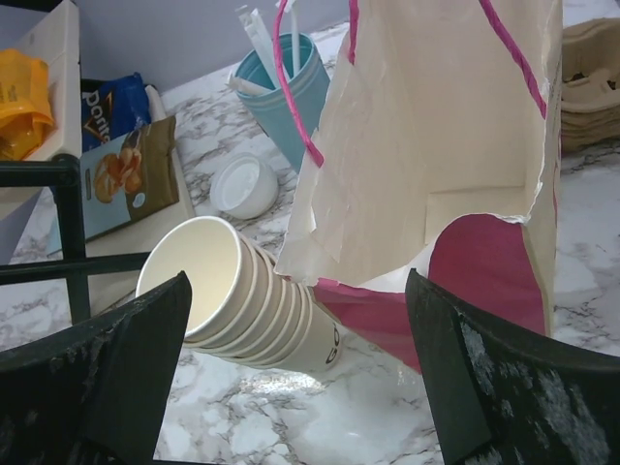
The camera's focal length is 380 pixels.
* **further back: the spot at pixel (465,415) or the spot at pixel (159,425):** The spot at pixel (159,425).
* **further back: the spot at pixel (523,335) or the spot at pixel (50,200):** The spot at pixel (50,200).
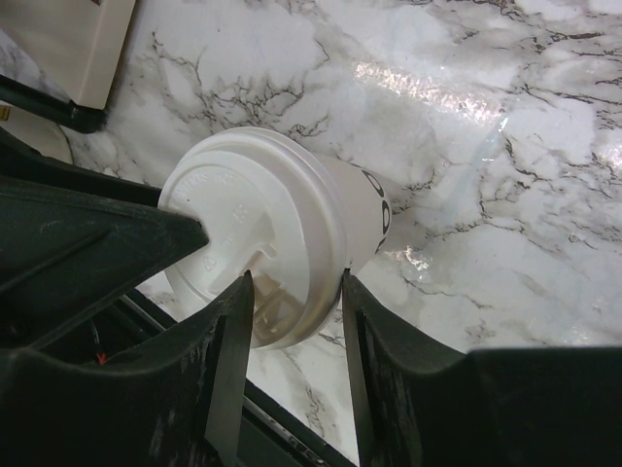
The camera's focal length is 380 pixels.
* **further back: the spot at pixel (79,136) or the spot at pixel (207,404):** The spot at pixel (79,136).
* **further back: the spot at pixel (533,287) or the spot at pixel (307,292):** The spot at pixel (533,287).
